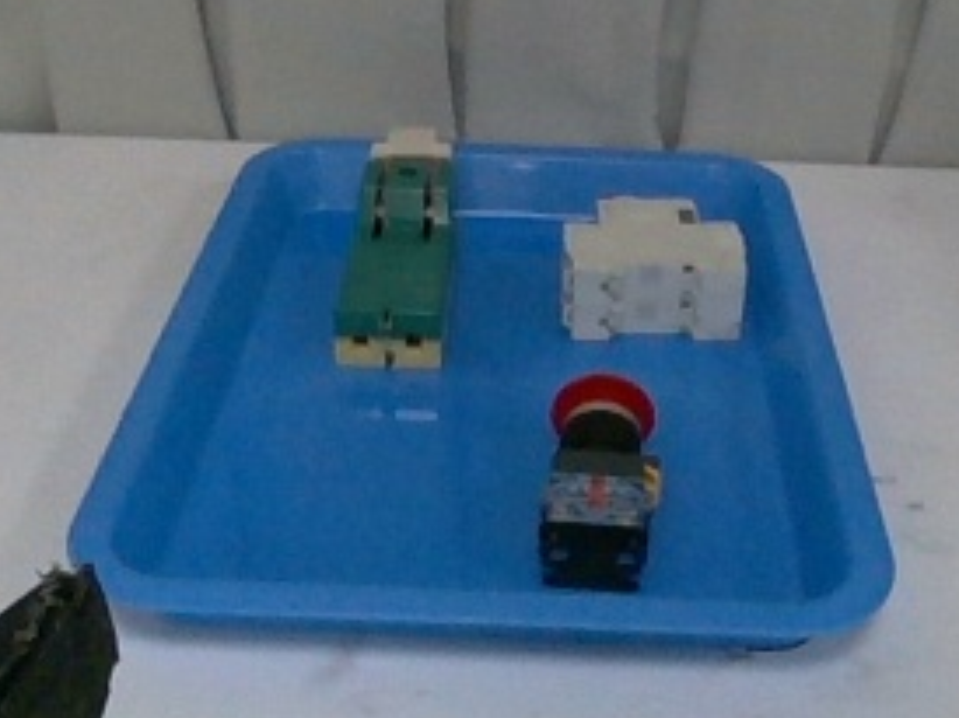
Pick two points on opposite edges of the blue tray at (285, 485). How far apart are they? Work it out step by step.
Real span ≈ 26.2 cm
Edges: (145, 375), (848, 407)
Span in pixels = √((848 - 145)² + (407 - 375)²) = 704 px
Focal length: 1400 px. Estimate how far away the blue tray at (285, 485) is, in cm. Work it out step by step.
Distance = focal length × real span / span in pixels = 1400 × 26.2 / 704 = 52.1 cm
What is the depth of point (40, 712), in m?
0.087
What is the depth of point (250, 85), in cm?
72.7
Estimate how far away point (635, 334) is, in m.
0.600
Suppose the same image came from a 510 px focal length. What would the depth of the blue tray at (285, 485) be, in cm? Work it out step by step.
Distance = focal length × real span / span in pixels = 510 × 26.2 / 704 = 19.0 cm
